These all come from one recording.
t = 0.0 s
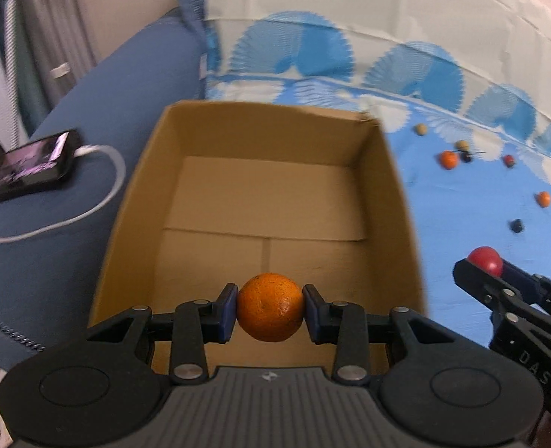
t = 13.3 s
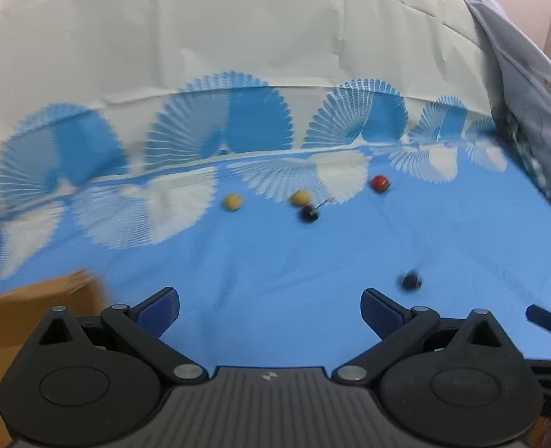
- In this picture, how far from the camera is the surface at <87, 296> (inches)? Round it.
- The surface at <87, 296> sits about 8 inches away.
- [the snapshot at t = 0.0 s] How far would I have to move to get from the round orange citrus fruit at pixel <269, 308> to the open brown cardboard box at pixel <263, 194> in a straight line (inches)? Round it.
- About 11 inches apart.
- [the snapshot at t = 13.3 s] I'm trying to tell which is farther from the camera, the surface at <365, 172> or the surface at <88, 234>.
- It would be the surface at <365, 172>.
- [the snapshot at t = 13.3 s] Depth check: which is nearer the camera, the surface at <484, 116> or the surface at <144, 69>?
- Pretty sure it's the surface at <144, 69>.
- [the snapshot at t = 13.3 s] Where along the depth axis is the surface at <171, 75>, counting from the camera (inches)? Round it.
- Depth: 14 inches.
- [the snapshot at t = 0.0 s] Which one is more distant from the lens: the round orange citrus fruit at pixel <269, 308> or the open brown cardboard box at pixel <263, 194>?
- The farther one is the open brown cardboard box.
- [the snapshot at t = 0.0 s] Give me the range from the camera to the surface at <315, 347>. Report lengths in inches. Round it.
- I'd say 11 inches.
